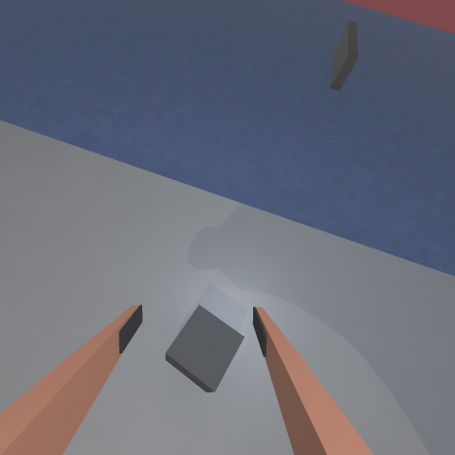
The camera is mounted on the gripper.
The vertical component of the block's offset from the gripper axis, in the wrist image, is 2 in down.
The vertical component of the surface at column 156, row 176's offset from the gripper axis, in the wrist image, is 4 in up.
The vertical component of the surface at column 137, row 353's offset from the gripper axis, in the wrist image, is 3 in down.
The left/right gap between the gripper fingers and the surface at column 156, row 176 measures 3 in left.
